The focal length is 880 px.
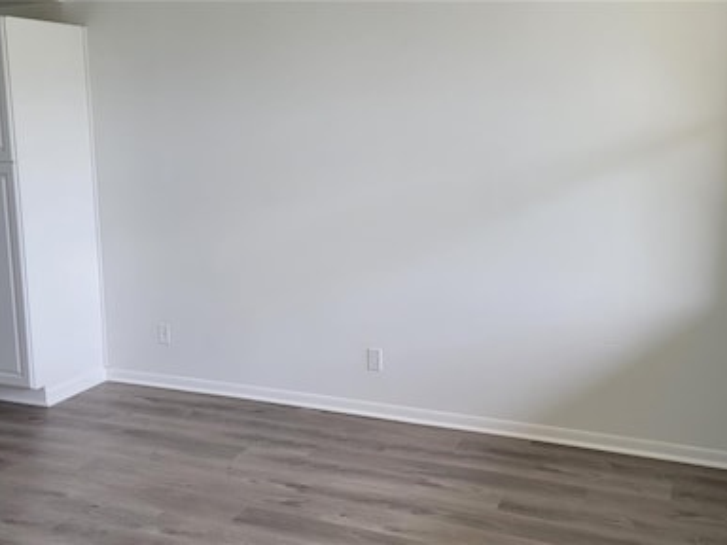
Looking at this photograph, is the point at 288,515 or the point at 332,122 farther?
the point at 332,122

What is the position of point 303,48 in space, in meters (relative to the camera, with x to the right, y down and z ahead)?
(-0.29, -1.08, 4.24)

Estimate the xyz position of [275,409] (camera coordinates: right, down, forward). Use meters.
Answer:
(-0.46, 0.71, 4.56)

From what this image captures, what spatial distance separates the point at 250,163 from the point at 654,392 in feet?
7.14

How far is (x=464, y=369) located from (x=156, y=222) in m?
1.84

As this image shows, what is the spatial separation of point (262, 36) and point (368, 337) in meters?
1.58

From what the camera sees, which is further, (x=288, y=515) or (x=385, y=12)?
(x=385, y=12)

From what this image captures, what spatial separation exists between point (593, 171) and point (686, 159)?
1.18 feet

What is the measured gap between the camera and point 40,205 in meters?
4.46

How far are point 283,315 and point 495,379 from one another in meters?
1.13

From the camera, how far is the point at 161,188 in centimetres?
469

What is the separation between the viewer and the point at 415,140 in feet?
13.4

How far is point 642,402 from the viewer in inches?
155

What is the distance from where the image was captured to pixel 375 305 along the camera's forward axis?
171 inches

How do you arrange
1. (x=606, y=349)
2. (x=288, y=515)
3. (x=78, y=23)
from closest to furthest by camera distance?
(x=288, y=515), (x=606, y=349), (x=78, y=23)

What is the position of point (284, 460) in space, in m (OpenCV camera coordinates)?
(-0.35, 0.83, 3.88)

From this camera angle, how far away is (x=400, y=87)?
4081 millimetres

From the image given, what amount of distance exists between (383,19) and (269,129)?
78 centimetres

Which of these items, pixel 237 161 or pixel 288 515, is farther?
pixel 237 161

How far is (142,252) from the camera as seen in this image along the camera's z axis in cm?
481

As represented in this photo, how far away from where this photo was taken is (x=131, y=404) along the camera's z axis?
4654 mm

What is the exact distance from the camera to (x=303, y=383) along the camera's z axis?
4.60 m

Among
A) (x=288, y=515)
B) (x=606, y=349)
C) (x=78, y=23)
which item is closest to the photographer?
(x=288, y=515)
